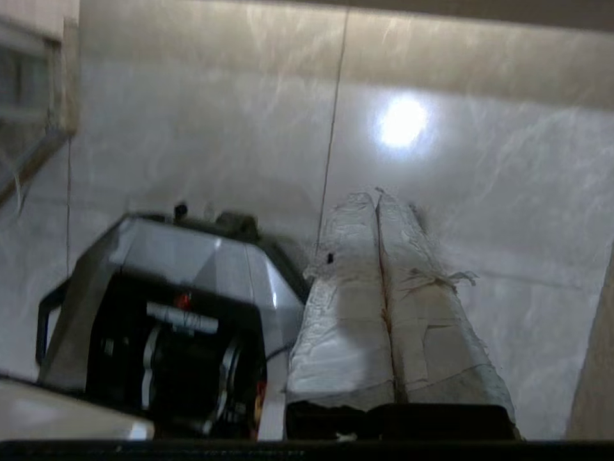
Question: Could you check if the pale marble floor at (503, 193) is closer to the camera than 1000 mm?
[1] Yes
[2] No
Answer: 1

Question: What distance is point (251, 35) from the camera at?
[1] 1791 mm
[2] 816 mm
Answer: 2

Question: What depth would a depth sensor at the camera report for point (57, 134)?
[1] 444 mm
[2] 1312 mm
[3] 914 mm
[4] 637 mm
Answer: 3

